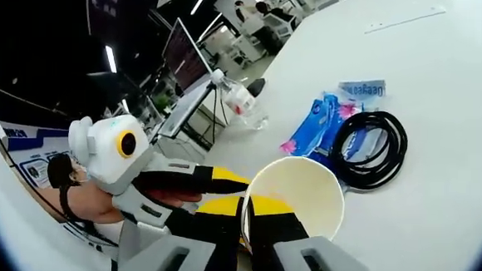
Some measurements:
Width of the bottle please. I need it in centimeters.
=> 5.7 cm
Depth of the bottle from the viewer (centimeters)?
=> 39.3 cm
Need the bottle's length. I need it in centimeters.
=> 17.7 cm
